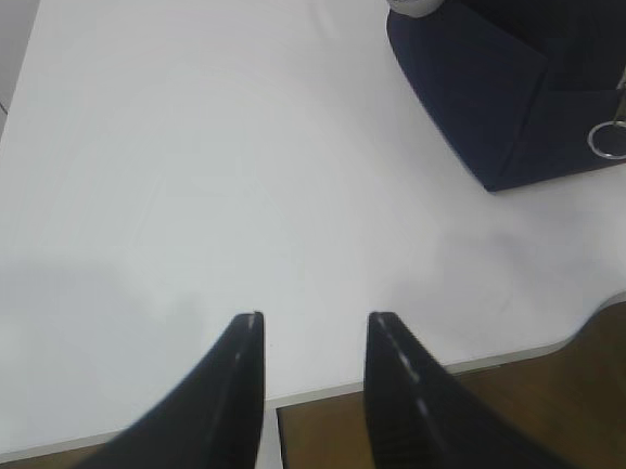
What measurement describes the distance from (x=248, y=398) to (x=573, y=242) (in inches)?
13.50

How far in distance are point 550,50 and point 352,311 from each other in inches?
7.98

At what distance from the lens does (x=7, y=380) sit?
1.202 feet

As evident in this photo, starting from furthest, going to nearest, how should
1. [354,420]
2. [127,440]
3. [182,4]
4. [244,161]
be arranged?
1. [182,4]
2. [244,161]
3. [354,420]
4. [127,440]

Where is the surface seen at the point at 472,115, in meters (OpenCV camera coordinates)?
(0.117, -0.088, 0.391)

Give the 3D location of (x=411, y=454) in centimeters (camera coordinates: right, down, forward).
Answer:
(1.4, 3.2, 8.0)

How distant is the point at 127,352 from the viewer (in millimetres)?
370

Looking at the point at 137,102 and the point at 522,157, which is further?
the point at 137,102

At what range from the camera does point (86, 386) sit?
360 mm

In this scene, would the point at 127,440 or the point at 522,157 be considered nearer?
the point at 127,440

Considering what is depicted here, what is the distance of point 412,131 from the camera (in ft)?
1.467

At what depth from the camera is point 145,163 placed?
1.534 ft

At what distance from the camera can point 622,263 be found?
1.211 ft

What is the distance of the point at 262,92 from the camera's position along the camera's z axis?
0.504 metres

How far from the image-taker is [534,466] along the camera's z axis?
6.6 cm

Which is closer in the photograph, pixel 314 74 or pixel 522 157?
pixel 522 157

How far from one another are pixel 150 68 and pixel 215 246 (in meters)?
0.239

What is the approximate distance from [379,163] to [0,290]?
310 millimetres

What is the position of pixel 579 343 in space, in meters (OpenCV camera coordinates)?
(0.173, 0.071, 0.356)

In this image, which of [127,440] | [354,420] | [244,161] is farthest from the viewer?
[244,161]

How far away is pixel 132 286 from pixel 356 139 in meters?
0.217

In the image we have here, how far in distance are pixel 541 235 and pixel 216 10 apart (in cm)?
42.3

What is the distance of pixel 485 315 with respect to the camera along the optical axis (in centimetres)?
36.1
